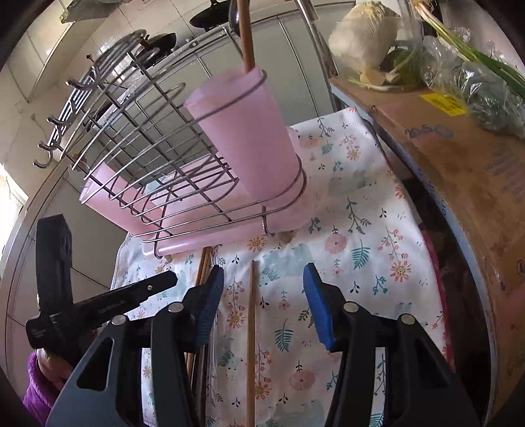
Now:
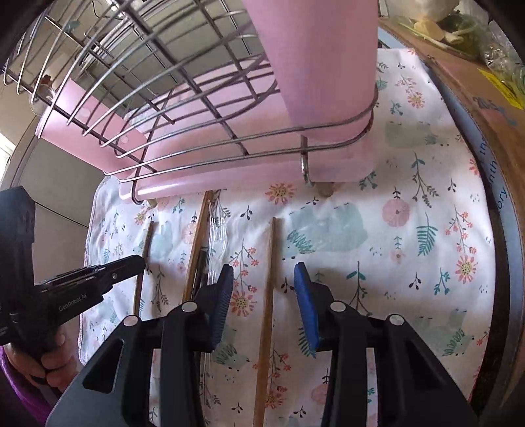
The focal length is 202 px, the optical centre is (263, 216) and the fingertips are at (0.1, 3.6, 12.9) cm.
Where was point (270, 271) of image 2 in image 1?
[251, 294]
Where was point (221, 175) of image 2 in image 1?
[216, 235]
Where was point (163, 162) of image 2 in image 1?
[176, 228]
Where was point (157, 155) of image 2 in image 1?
[172, 224]
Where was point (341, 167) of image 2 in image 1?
[288, 220]
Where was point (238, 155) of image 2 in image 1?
[225, 221]
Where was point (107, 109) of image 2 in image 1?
[134, 189]
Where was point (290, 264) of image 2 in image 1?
[264, 288]
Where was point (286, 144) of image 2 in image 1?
[254, 211]
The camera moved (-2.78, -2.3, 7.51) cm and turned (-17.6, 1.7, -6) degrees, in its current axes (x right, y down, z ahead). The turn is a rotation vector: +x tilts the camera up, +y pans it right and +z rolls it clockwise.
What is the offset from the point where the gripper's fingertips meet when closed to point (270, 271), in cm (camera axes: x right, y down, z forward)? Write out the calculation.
In image 1: (251, 294)
Lens distortion: too large to triangulate
Depth by eye ≈ 13.8 cm
Right of the camera = (x - centre x) × depth / focal length = (270 - 263) × 13.8 / 202 = 0.5 cm
Down from the camera = (y - centre y) × depth / focal length = (271 - 216) × 13.8 / 202 = 3.8 cm
Offset = (right, down, depth) - fingertips = (0.5, 3.8, 13.8) - (0.1, 3.6, 12.9) = (0.4, 0.2, 0.9) cm
Between the fingers? maybe
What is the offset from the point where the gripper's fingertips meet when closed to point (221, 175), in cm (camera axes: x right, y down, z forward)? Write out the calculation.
In image 1: (216, 235)
Lens distortion: small
With the camera's turn undone = (216, 235) rotated by (17.6, -1.7, 6) degrees = (210, 167)
Disparity in x = 210 - 221 = -11 px
Pixels from centre = 210 - 263 = -53 px
Depth = (focal length × move right - pixels from centre × move ahead) / disparity = (202 × (-2.78) - (-53) × 7.51) / (-11) = (-561.56 - (-398.03)) / (-11) = -163.53 / (-11) = 14.9 cm
Right of the camera = (x - centre x) × depth / focal length = (221 - 263) × 14.9 / 202 = -3.1 cm
Down from the camera = (y - centre y) × depth / focal length = (175 - 216) × 14.9 / 202 = -3.0 cm
Offset = (right, down, depth) - fingertips = (-3.1, -3.0, 14.9) - (0.1, 3.6, 12.9) = (-3.2, -6.6, 2.0) cm
Between the fingers? no
